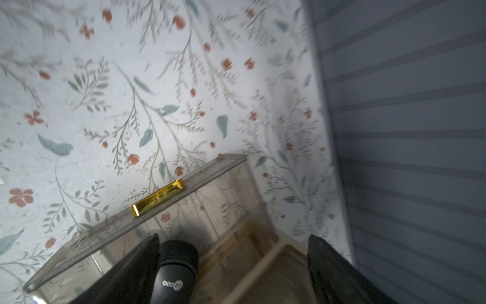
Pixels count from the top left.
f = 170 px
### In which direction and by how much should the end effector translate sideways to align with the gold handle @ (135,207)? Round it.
10 cm left.

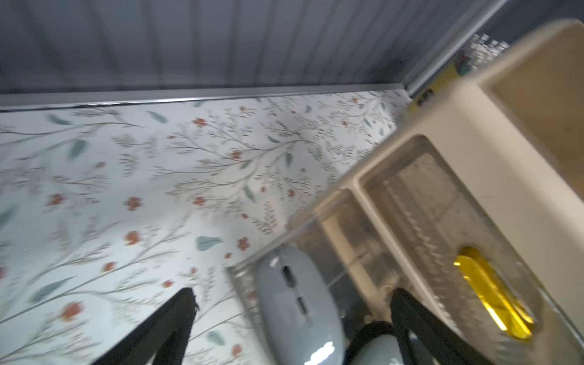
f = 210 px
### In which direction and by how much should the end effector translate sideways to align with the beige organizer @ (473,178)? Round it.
9 cm right.

